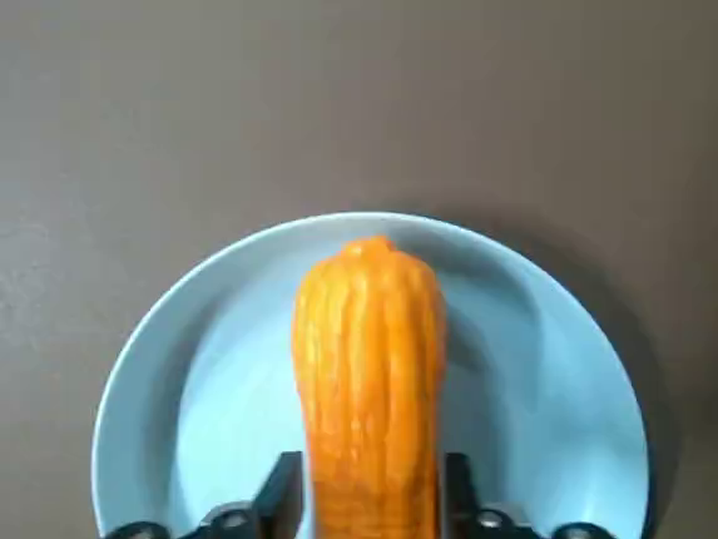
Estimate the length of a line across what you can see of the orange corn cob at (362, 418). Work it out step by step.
Actual span ≈ 3.5 cm
Edges: (303, 418), (435, 418)
Span in the image = 435 - 303 = 132 px
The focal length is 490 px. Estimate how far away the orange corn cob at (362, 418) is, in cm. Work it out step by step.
Depth = focal length × actual span / span in the image = 490 × 3.5 / 132 = 13.0 cm
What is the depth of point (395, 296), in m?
0.123
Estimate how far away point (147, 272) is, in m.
0.167
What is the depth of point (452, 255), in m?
0.159
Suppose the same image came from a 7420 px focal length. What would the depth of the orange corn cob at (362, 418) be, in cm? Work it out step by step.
Depth = focal length × actual span / span in the image = 7420 × 3.5 / 132 = 196.7 cm
